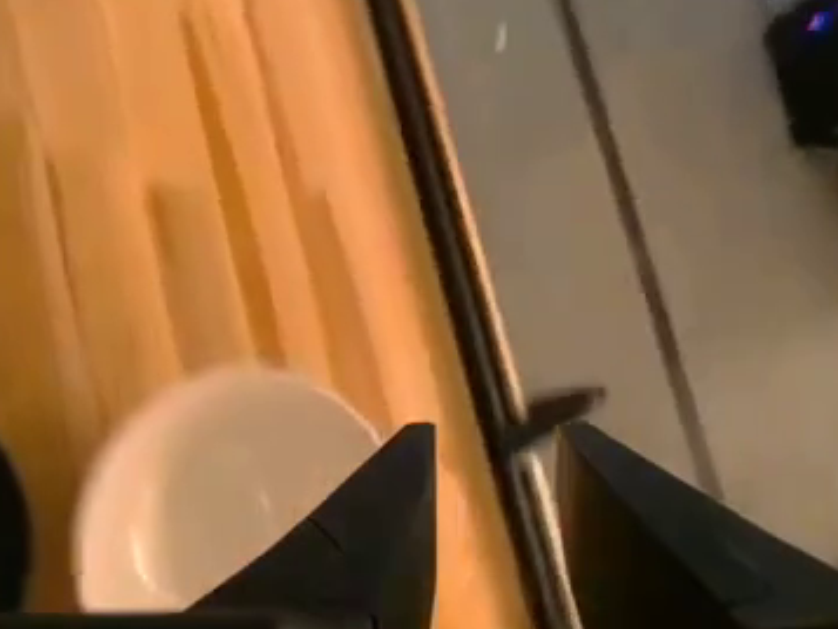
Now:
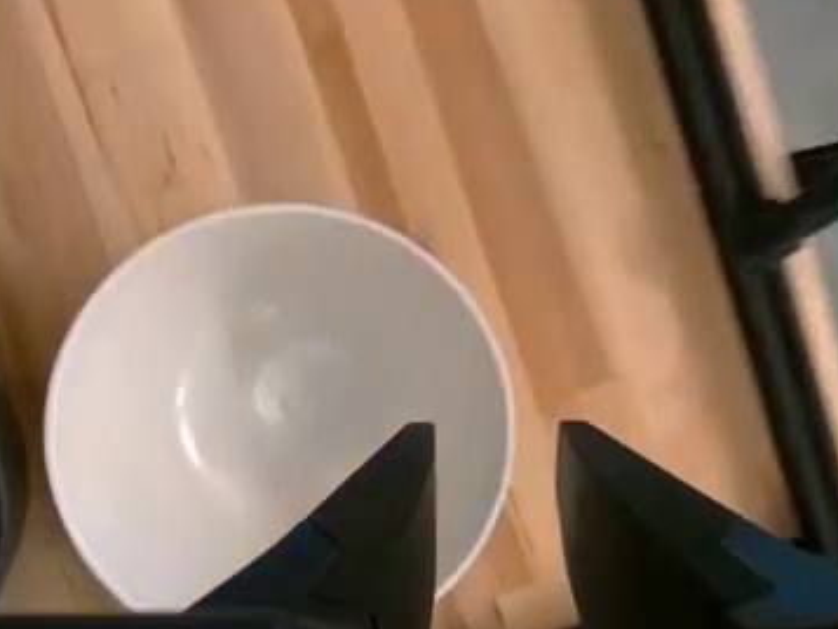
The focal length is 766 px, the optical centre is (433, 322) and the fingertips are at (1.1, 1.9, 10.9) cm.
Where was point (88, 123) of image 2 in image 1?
[72, 311]
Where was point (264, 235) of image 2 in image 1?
[216, 397]
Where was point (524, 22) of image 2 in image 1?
[375, 282]
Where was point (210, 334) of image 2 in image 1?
[155, 489]
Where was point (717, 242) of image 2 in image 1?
[487, 446]
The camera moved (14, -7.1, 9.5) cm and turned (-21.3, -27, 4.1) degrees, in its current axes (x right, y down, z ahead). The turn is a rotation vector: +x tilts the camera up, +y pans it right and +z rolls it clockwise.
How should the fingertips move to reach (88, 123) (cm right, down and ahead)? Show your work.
In image 1: (72, 311)
Lens distortion: small
Without the rotation = (72, 311) rotated by (21.3, 27, -4.1) degrees = (439, 35)
Disparity in x = 439 - 88 = 351 px
Pixels from centre = 439 - 433 = 6 px
Depth = (focal length * move right - pixels from centre * move ahead) / disparity = (766 * 14 - 6 * 9.5) / 351 = (10724 - 57) / 351 = 10667 / 351 = 30.4 cm
Right of the camera ~ -13.9 cm
Down from the camera ~ -8.0 cm
From the fingertips = (right, down, depth) - fingertips = (-13.9, -8.0, 30.4) - (1.1, 1.9, 10.9) = (-15.0, -9.9, 19.5) cm
Between the fingers? no
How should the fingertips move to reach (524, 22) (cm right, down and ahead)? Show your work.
In image 1: (375, 282)
Lens distortion: small
Without the rotation = (375, 282) rotated by (21.3, 27, -4.1) degrees = (756, -56)
Disparity in x = 756 - 524 = 232 px
Pixels from centre = 756 - 433 = 323 px
Depth = (focal length * move right - pixels from centre * move ahead) / disparity = (766 * 14 - 323 * 9.5) / 232 = (10724 - 3068.5) / 232 = 7655.5 / 232 = 33.0 cm
Right of the camera = (x - centre x) * depth / focal length = (524 - 433) * 33.0 / 766 = 3.9 cm
Down from the camera = (y - centre y) * depth / focal length = (22 - 322) * 33.0 / 766 = -12.9 cm
From the fingertips = (right, down, depth) - fingertips = (3.9, -12.9, 33.0) - (1.1, 1.9, 10.9) = (2.8, -14.8, 22.1) cm
Between the fingers? no
